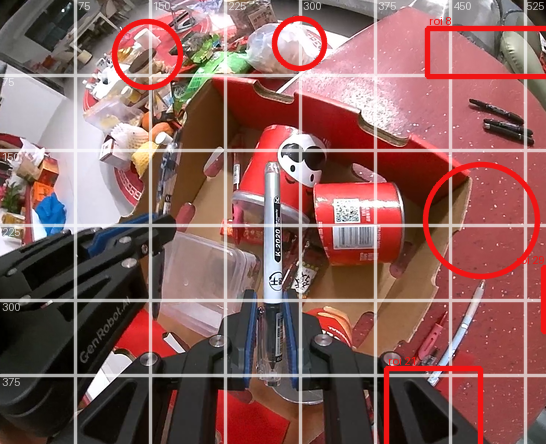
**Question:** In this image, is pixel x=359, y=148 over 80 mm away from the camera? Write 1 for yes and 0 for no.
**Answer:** 1

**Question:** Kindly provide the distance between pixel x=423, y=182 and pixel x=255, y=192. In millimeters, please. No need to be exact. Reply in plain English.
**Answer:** The 3D distance between pixel x=423, y=182 and pixel x=255, y=192 comes to 148 mm.

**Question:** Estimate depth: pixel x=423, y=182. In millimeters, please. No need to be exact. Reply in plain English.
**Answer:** Pixel x=423, y=182 sits 169 mm from the camera.

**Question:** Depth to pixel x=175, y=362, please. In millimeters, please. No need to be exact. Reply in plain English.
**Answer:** From where the picture was taken, pixel x=175, y=362 is about 64 mm away.

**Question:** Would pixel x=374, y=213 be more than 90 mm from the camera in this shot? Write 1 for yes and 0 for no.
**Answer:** 1

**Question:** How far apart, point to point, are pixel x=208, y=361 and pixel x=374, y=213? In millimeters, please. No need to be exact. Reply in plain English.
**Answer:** The actual distance between pixel x=208, y=361 and pixel x=374, y=213 is close to 140 mm.

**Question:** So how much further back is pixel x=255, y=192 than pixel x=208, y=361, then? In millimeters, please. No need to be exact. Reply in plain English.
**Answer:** The difference in camera distance, pixel x=255, y=192 minus pixel x=208, y=361, is 113 mm.

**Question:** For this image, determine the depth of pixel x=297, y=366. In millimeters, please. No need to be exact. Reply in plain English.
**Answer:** The distance from the camera to pixel x=297, y=366 is 65 mm.

